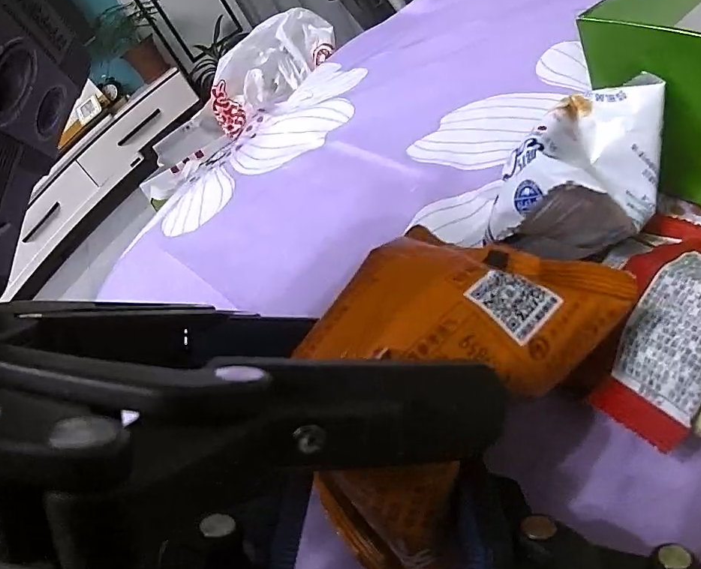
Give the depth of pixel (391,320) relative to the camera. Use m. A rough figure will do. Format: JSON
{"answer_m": 0.09}
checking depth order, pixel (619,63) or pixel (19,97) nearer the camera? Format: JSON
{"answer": "pixel (19,97)"}
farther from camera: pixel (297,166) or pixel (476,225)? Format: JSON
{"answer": "pixel (297,166)"}
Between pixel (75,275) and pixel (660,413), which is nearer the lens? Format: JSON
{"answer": "pixel (660,413)"}
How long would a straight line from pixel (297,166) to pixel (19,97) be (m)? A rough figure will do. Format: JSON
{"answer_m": 0.20}
